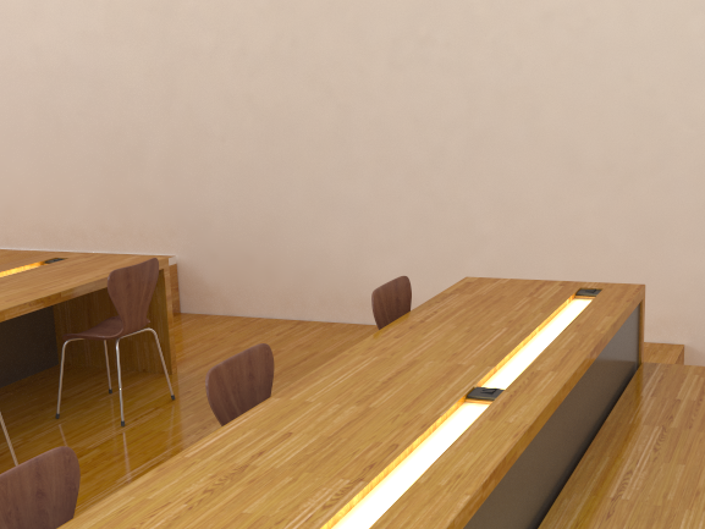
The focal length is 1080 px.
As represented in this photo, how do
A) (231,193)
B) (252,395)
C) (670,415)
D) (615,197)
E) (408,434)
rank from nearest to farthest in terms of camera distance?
(408,434) → (252,395) → (670,415) → (615,197) → (231,193)

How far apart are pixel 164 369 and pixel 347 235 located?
5.77 ft

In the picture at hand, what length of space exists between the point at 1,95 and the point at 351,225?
8.65 feet

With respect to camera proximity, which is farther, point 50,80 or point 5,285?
point 50,80

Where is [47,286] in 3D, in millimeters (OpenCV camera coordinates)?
(-1370, 100, 4852)

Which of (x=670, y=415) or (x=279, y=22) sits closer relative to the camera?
(x=670, y=415)

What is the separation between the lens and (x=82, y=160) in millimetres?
7129

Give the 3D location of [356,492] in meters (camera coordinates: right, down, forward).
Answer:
(0.01, 0.50, 2.34)

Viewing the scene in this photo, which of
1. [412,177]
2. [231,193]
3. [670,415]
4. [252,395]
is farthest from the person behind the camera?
[231,193]

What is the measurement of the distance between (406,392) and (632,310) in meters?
1.42

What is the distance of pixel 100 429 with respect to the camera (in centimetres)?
473

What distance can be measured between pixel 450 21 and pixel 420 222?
1.12 meters

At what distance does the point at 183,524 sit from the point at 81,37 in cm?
533

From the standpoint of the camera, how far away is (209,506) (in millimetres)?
2291

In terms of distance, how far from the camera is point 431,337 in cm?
367

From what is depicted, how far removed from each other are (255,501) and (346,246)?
166 inches

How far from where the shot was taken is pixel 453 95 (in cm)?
605

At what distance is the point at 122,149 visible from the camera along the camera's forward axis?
699cm

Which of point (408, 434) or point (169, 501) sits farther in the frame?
point (408, 434)

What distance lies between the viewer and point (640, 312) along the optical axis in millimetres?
4383

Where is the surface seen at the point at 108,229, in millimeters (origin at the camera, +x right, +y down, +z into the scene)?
(-1608, -230, 7146)

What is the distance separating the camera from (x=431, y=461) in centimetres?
257

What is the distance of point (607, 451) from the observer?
3.41 metres
